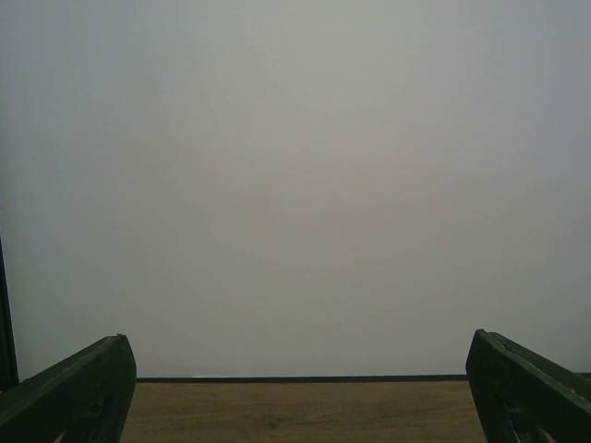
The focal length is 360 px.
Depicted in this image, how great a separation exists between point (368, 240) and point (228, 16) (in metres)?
0.41

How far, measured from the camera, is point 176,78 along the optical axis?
515 millimetres

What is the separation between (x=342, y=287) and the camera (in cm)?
64.1

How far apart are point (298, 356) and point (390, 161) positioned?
1.266 feet

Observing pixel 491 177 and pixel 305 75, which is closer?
pixel 305 75

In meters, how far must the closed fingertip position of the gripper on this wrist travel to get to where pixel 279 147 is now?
0.49

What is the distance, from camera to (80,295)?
578 millimetres

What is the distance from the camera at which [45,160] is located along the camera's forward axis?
0.52m

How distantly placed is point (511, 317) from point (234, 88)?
26.52 inches

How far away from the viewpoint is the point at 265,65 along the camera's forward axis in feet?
1.73

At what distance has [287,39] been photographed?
1.713ft

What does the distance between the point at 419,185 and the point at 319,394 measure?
1.306ft

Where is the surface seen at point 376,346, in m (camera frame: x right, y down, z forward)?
(0.146, 0.232, 0.685)

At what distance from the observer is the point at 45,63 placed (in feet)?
1.60

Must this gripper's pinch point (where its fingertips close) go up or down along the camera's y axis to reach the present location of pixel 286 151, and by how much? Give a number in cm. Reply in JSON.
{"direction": "up", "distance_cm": 14.8}

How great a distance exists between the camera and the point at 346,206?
602mm

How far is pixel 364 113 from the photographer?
565mm

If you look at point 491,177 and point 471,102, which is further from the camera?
point 491,177

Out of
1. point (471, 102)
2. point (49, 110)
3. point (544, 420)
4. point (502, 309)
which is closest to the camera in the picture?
point (544, 420)

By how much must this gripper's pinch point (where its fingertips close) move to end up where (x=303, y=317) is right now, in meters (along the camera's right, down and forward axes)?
(0.007, 0.130, 0.550)

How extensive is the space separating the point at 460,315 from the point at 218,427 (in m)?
0.48

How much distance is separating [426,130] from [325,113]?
0.17 metres

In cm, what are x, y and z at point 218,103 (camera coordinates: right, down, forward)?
(-11.9, -17.8, 53.1)

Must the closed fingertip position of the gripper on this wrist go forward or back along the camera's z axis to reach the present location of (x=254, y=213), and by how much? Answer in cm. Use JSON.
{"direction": "forward", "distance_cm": 48.7}

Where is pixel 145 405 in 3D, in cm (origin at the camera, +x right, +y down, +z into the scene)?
(-24.0, 28.3, 56.0)

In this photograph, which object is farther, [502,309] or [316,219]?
[502,309]

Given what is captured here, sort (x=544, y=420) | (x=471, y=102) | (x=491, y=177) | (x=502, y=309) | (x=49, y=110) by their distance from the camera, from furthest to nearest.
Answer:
(x=502, y=309) > (x=491, y=177) > (x=471, y=102) > (x=49, y=110) > (x=544, y=420)
